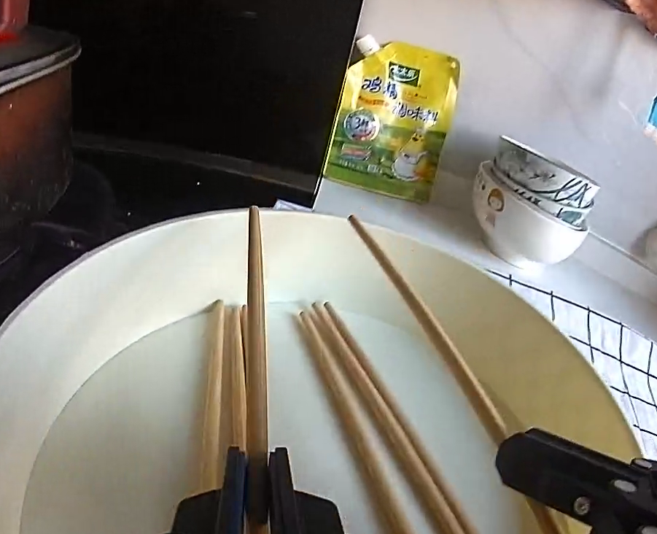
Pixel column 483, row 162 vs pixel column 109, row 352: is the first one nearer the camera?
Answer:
No.
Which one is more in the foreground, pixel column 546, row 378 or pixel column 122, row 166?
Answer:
pixel column 546, row 378
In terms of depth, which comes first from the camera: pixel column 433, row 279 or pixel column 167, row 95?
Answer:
pixel column 433, row 279
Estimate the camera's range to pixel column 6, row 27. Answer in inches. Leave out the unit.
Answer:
7.3
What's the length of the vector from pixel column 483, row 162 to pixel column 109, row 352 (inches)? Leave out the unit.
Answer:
18.1
